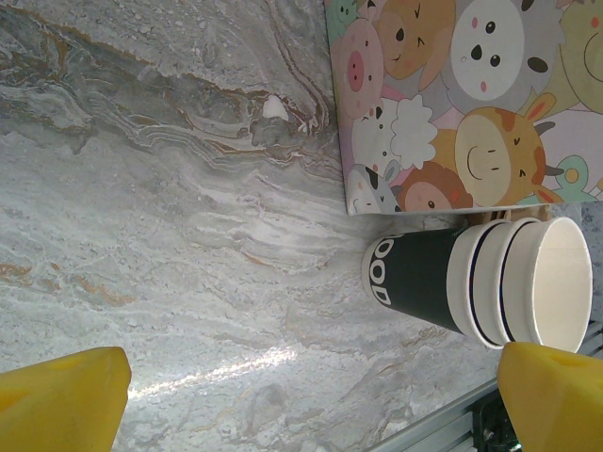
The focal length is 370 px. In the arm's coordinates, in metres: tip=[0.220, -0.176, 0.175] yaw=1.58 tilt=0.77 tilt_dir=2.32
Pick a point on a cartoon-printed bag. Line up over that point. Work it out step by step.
Cartoon-printed bag: at (469, 99)
Going straight down, the gripper lands at: (156, 293)
Gap right in the picture ≈ 0.130 m
Gap up in the picture ≈ 0.109 m
Picture right, in the arm's axes = (cos(yaw), sin(yaw)) = (cos(1.58), sin(1.58)) = (-0.009, 1.000)
Picture up, in the arm's axes = (-sin(yaw), cos(yaw)) = (-1.000, -0.009)
Move = gap right · picture right + gap up · picture up = 0.130 · (-0.009, 1.000) + 0.109 · (-1.000, -0.009) = (-0.110, 0.129) m
Target = tip + move = (0.220, -0.176) + (-0.110, 0.129) = (0.110, -0.047) m
Length of the move = √((-0.110)² + 0.129²) = 0.170 m
Lined up to begin with (within 0.02 m)? 0.170 ≥ 0.02, so no
